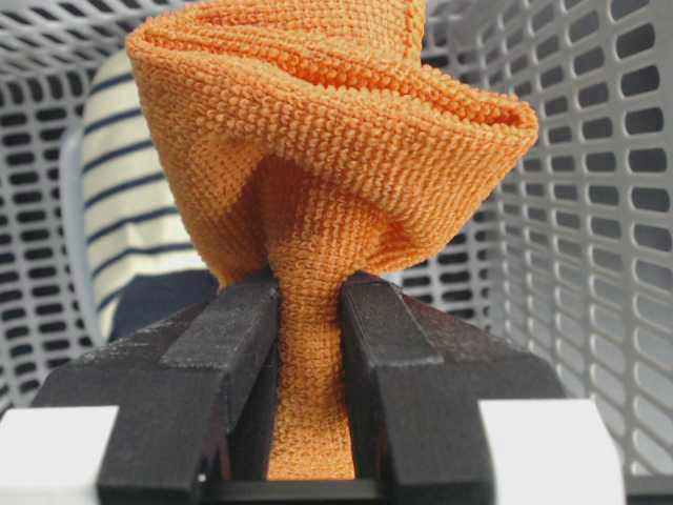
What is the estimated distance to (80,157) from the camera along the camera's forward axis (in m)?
0.401

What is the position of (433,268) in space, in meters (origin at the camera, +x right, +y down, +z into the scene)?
(0.085, 0.016, 0.521)

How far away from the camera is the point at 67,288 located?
0.480 m

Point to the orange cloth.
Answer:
(317, 138)

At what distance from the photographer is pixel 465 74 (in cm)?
46.2

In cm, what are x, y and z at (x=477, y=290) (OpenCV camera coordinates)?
(11.9, 3.3, 52.0)

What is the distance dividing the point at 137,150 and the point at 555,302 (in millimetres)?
258

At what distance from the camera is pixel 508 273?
19.23 inches

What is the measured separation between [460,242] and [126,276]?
263mm

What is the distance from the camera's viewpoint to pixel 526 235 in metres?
0.439

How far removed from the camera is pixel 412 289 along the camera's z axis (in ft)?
1.716

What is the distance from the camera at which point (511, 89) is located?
16.06 inches

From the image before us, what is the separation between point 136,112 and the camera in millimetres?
375

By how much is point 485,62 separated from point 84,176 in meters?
0.263

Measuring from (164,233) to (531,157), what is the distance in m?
0.222
